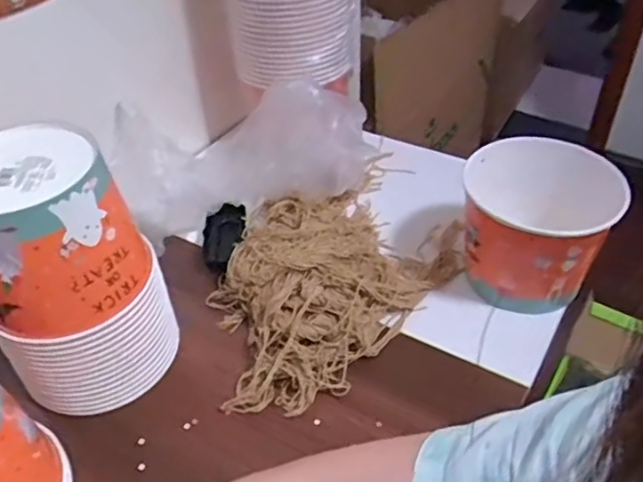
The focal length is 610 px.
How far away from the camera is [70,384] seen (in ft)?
1.950

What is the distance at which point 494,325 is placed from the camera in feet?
2.291

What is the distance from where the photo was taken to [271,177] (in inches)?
30.56

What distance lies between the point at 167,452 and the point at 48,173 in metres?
0.280

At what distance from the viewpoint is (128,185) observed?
0.755 m

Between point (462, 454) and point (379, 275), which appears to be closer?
point (462, 454)

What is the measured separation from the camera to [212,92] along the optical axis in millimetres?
909

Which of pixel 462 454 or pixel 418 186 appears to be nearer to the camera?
pixel 462 454

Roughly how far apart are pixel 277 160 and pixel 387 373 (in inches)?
11.72

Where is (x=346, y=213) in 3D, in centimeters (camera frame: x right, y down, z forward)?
(3.4, -3.7, 83.1)

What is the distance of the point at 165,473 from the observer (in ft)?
1.841

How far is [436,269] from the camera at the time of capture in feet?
2.446

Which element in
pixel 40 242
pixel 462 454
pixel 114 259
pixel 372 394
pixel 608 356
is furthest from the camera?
pixel 608 356

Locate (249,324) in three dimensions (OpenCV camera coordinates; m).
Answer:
(-0.082, 0.094, 0.686)

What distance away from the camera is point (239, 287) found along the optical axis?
68.5 cm

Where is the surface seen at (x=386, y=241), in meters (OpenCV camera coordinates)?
(0.085, 0.001, 0.793)

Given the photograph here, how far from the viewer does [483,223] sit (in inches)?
25.74

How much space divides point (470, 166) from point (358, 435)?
31.1 cm

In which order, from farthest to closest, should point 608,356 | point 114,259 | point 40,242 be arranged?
point 608,356 > point 114,259 > point 40,242

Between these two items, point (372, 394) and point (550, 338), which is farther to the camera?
point (550, 338)

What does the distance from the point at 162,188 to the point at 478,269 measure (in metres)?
0.395

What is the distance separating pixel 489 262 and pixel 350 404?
0.218 meters

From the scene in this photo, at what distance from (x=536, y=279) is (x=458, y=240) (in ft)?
0.553
